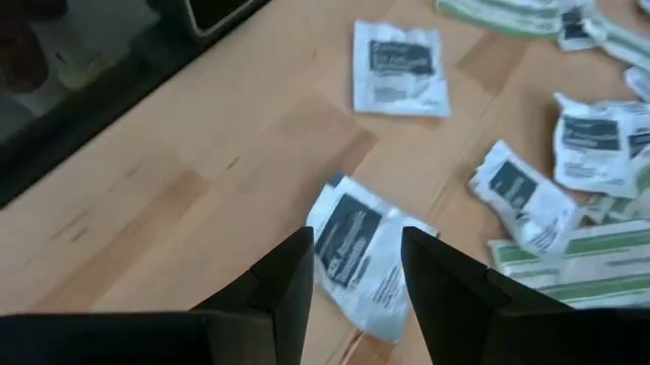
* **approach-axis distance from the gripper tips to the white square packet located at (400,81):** 3.4 inches.
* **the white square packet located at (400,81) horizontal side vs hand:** Right.
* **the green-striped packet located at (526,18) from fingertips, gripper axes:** Right by 4.6 inches; up by 3.2 inches; forward by 5.6 inches.
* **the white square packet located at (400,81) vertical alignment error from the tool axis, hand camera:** Up by 1.8 inches.
